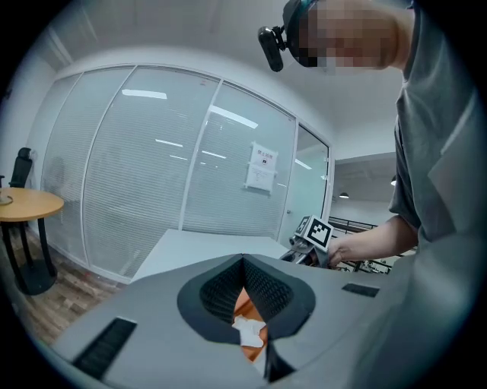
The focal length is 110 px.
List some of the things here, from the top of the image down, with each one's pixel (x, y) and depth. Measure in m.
- white paper sign: [261, 156], 1.183 m
- white paper sign: [258, 177], 1.182 m

